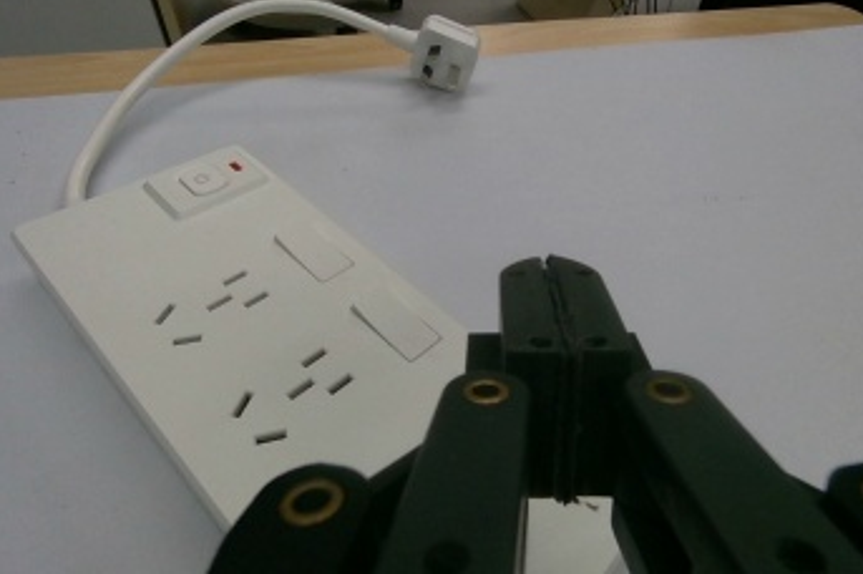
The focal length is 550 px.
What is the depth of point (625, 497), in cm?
7.6
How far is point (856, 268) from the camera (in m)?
0.259
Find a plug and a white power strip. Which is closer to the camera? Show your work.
Plug: pixel (446, 51), depth ≈ 30.8 cm
White power strip: pixel (283, 356), depth ≈ 16.4 cm
Compare the depths: 16.4 < 30.8
Answer: white power strip
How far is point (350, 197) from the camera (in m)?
0.256
